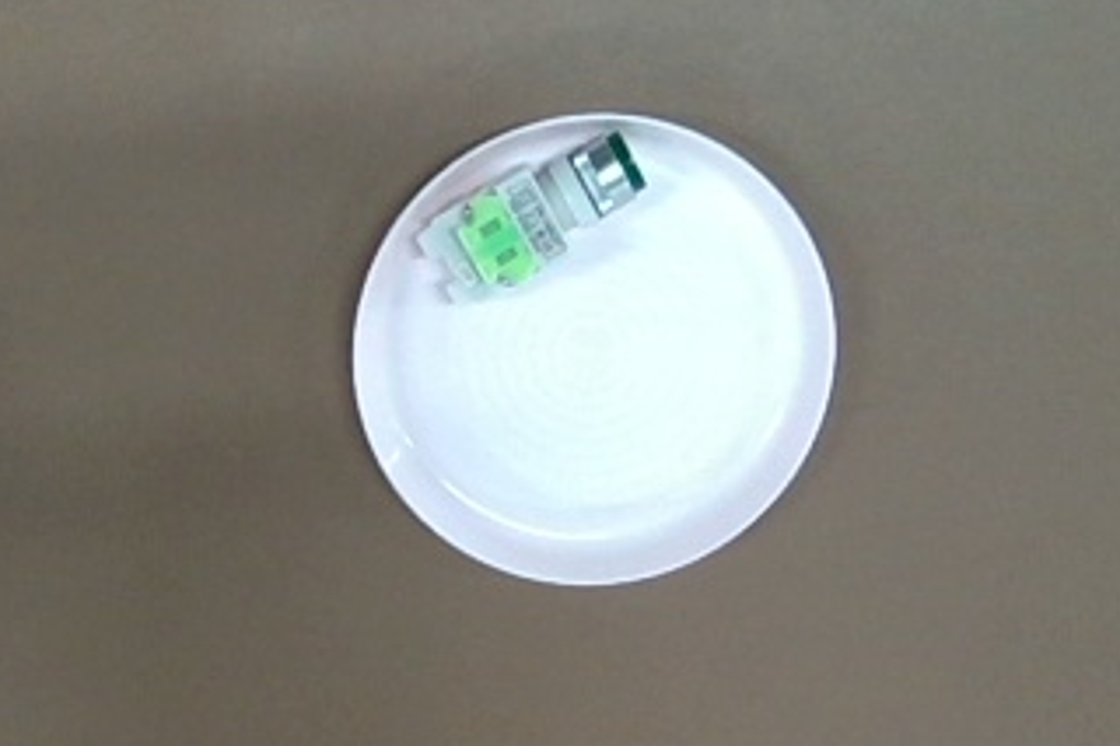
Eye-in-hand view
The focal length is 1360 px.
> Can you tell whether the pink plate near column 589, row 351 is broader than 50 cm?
no
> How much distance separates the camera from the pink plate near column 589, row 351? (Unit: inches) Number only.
21.2
